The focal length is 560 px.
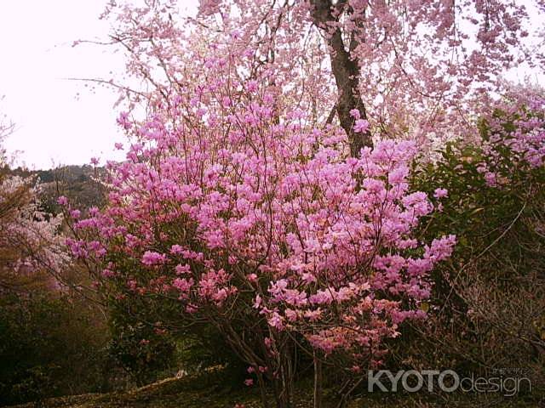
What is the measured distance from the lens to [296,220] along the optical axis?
3.82 meters

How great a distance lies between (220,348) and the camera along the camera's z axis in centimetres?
721

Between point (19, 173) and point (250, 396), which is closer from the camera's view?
point (250, 396)

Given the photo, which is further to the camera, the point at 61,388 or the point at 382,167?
the point at 61,388

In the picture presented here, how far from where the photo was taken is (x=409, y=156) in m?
3.61

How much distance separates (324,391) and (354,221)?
3.66m

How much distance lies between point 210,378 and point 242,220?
209 inches

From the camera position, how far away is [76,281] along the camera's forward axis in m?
11.1

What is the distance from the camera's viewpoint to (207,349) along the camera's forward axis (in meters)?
7.79

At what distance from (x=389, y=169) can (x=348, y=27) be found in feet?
12.3

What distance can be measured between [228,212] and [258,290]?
2.25 feet

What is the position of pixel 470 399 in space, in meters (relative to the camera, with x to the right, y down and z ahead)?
(1.58, 1.56, 4.51)

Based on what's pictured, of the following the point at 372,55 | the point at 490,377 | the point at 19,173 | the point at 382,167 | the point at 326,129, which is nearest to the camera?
the point at 382,167

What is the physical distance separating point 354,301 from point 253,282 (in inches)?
44.8

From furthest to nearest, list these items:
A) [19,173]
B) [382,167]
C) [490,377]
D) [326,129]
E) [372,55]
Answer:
[19,173] > [372,55] > [326,129] > [490,377] > [382,167]

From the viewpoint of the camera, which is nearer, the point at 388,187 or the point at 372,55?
the point at 388,187

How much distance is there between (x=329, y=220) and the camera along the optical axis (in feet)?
12.2

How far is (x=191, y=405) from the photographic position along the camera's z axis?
24.9 ft

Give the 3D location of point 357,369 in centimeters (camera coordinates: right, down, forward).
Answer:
(58, 113, 385)

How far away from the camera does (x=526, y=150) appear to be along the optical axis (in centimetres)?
512

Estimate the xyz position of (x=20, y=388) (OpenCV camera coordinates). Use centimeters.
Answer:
(-411, 301, 917)

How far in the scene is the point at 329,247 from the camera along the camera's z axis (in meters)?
3.45

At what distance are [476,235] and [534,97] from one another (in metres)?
1.74
